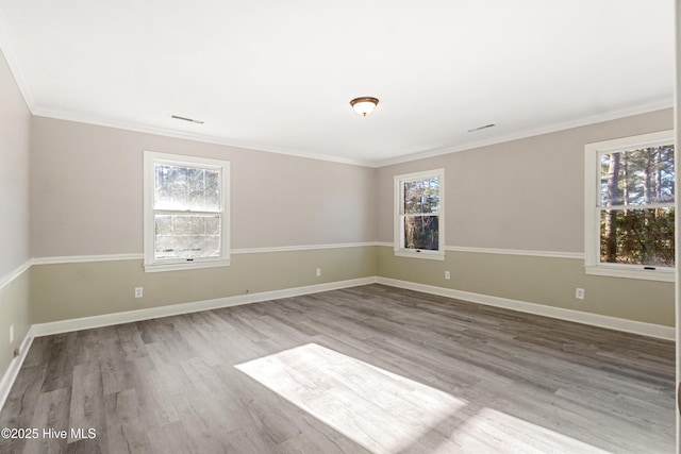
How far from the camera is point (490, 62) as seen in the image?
2.59m

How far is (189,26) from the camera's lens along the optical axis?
212 cm

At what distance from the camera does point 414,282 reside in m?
5.98

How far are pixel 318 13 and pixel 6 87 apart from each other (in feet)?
8.10

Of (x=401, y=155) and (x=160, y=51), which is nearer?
(x=160, y=51)

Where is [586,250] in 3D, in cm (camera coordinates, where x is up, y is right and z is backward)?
(-28, 297, -396)

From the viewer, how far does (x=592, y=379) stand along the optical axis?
8.41 feet

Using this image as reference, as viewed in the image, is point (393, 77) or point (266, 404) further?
point (393, 77)

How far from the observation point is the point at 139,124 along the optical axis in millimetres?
4121

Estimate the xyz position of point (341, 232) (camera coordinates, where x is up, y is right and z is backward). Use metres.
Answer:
(-0.10, 0.01, -6.26)

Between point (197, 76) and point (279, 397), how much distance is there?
2.67 metres

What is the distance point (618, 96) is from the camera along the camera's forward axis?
10.8 feet

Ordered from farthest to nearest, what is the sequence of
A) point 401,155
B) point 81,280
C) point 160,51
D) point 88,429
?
point 401,155, point 81,280, point 160,51, point 88,429

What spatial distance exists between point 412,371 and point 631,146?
139 inches

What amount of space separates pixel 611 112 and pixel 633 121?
9.5 inches

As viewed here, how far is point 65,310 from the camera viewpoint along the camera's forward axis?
146 inches

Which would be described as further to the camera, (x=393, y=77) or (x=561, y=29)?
(x=393, y=77)

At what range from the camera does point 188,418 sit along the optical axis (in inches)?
81.1

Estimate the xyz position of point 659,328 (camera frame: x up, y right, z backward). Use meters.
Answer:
(-1.06, 3.35, -3.46)

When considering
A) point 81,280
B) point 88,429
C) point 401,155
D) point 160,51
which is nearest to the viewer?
point 88,429

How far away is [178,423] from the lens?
2006 mm

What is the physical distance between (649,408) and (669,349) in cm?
151

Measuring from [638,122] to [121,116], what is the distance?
5.82 metres
